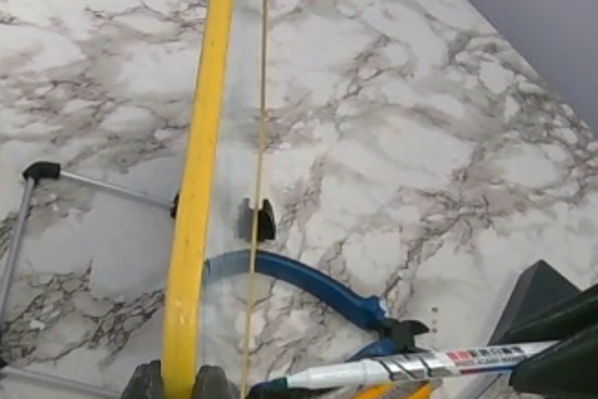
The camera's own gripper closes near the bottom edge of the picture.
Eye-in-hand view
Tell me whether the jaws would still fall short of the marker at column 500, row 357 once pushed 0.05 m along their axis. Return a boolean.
true

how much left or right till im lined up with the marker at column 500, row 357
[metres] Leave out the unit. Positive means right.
0.113

